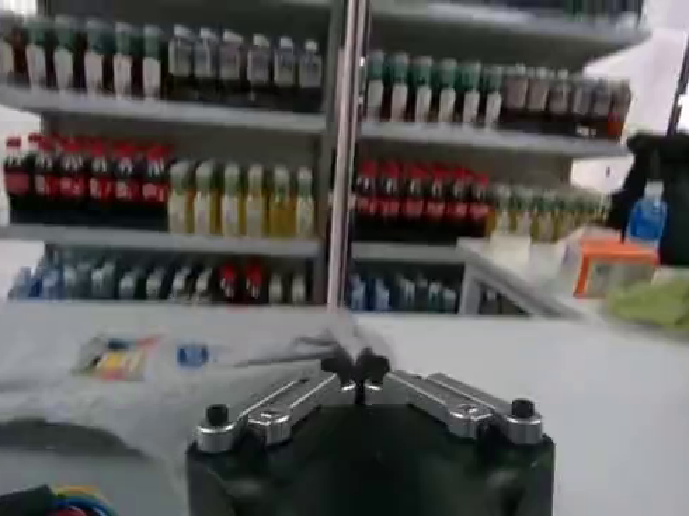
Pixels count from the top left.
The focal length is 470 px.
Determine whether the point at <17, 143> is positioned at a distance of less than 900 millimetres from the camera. no
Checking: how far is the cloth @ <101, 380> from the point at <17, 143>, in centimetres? 117.6 centimetres
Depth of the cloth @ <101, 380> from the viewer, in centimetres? 42.1 centimetres
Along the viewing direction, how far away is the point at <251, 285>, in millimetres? 1394 millimetres
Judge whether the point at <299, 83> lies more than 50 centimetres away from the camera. yes
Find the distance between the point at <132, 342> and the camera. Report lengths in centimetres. 50.4 centimetres
